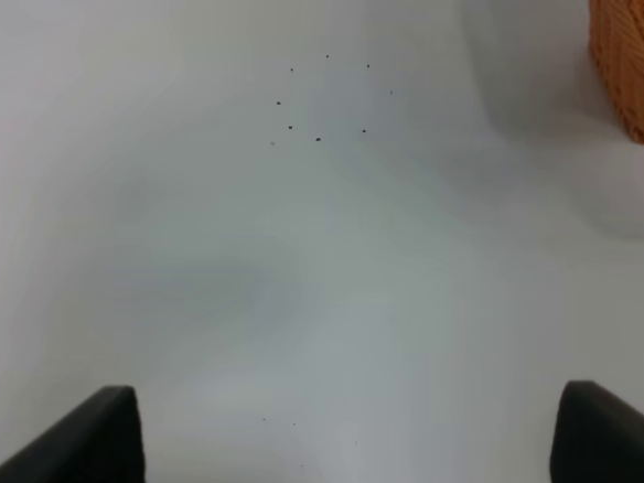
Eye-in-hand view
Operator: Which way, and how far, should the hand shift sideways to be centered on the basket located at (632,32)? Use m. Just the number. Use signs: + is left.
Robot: -0.183
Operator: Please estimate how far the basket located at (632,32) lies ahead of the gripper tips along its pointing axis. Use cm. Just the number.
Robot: 33.5
